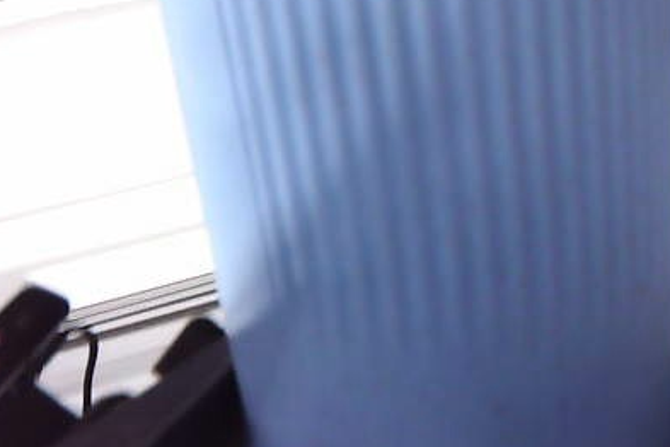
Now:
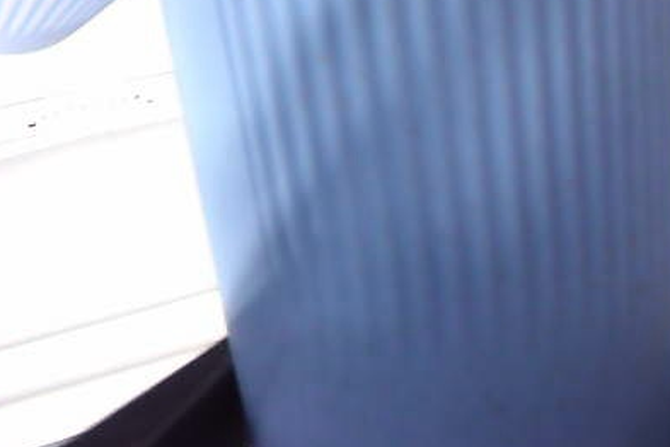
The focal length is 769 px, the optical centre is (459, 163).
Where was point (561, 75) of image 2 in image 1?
moved
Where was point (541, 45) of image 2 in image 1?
moved
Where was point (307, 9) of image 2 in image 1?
moved
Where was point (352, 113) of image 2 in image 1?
moved
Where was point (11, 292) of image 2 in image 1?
out of view
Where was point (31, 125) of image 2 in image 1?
out of view
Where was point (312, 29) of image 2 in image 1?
moved
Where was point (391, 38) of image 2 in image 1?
moved
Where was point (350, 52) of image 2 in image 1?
moved
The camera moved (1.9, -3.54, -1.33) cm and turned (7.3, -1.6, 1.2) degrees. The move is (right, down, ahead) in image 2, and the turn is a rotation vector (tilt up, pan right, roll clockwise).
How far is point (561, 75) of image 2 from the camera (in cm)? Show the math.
Same point in image 1: it moved, so can't triangulate
Depth by eye ≈ 7.5 cm
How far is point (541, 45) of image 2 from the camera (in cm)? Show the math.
Same point in image 1: it moved, so can't triangulate
Depth by eye ≈ 7.3 cm
